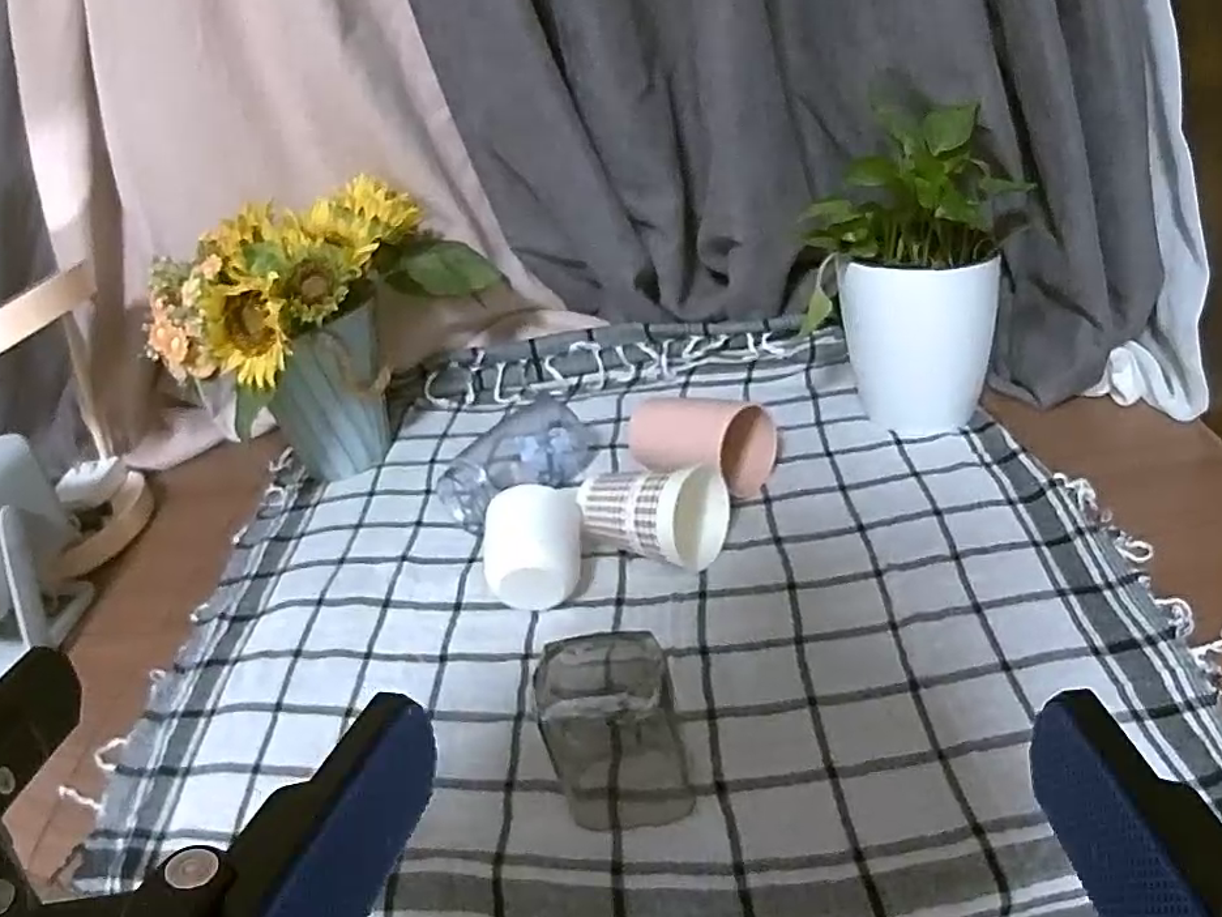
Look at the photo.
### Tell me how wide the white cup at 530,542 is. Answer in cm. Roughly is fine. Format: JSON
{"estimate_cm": 7}

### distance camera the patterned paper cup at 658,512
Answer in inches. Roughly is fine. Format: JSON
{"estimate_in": 21}

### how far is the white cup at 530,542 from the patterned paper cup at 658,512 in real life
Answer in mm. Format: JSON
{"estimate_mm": 85}

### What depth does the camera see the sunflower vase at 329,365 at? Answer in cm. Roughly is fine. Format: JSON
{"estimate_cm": 65}

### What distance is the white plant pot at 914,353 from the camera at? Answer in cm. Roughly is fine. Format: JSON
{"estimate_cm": 63}

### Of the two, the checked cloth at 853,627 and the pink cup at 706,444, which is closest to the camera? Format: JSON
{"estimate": "checked cloth"}

